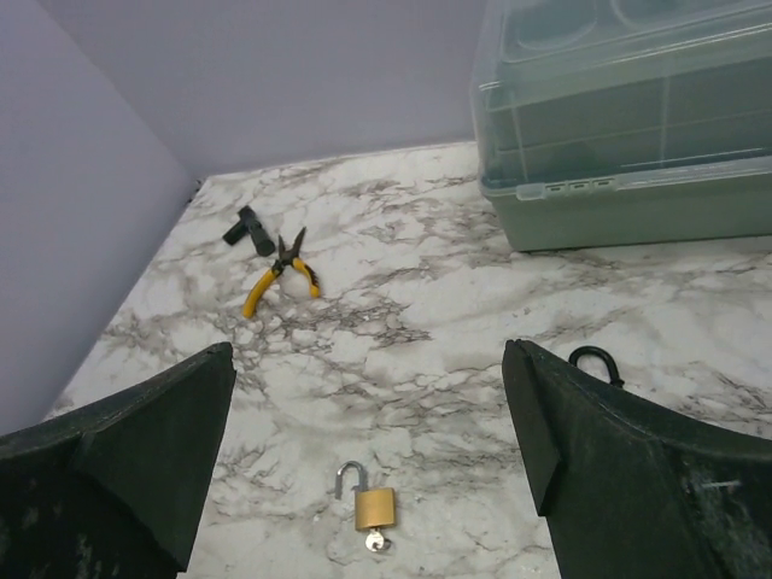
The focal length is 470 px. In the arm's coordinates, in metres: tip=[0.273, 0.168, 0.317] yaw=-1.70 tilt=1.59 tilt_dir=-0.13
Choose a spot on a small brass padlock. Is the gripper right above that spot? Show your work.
Small brass padlock: pixel (374, 503)
Going straight down, the gripper lands at: (523, 558)
Gap right in the picture ≈ -0.119 m
Gap up in the picture ≈ 0.050 m
Picture right, in the arm's axes = (cos(yaw), sin(yaw)) = (cos(-1.70), sin(-1.70)) = (-0.129, -0.992)
Picture up, in the arm's axes = (-sin(yaw), cos(yaw)) = (0.992, -0.129)
Move = gap right * picture right + gap up * picture up = -0.119 * (-0.129, -0.992) + 0.050 * (0.992, -0.129) = (0.065, 0.112) m
Goal = tip + move = (0.273, 0.168) + (0.065, 0.112) = (0.338, 0.280) m
Length of the move = sqrt(0.065^2 + 0.112^2) = 0.129 m
Lined up (within 0.02 m)? 0.129 >= 0.02, so no
